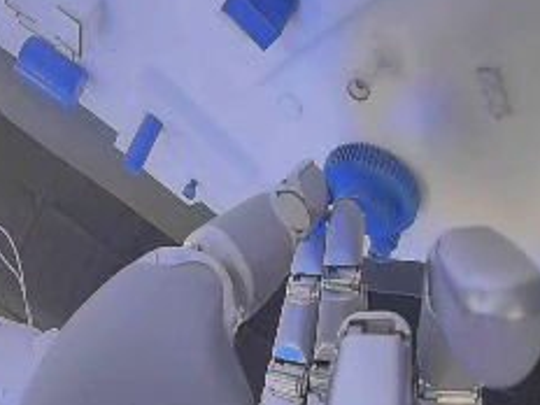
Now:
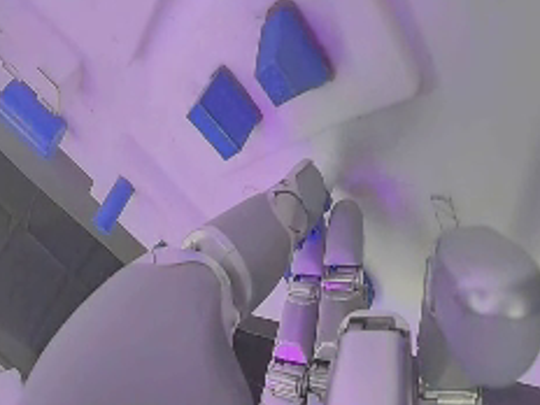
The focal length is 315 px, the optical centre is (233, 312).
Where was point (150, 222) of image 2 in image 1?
[179, 159]
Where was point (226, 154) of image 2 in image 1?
[264, 43]
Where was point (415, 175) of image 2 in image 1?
[459, 48]
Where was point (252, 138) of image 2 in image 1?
[289, 26]
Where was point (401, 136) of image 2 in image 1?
[443, 5]
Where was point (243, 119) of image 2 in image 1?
[280, 5]
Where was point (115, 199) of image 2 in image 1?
[141, 141]
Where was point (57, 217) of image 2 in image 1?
[81, 189]
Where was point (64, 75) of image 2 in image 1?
[84, 11]
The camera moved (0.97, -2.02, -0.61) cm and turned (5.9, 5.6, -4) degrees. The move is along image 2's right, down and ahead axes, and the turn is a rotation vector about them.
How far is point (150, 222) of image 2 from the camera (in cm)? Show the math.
Match in image 1: (179, 159)
Lens distortion: too large to triangulate
Estimated depth ~ 27.8 cm
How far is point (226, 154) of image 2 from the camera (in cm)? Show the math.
Match in image 1: (264, 43)
Lens distortion: too large to triangulate
Estimated depth ~ 11.4 cm
